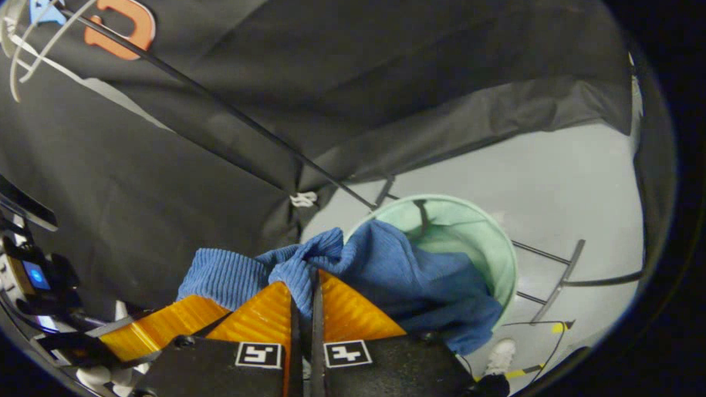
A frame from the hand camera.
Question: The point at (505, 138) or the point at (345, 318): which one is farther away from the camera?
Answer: the point at (505, 138)

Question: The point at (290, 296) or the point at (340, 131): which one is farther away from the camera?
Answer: the point at (340, 131)

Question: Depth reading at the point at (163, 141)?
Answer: 642 mm

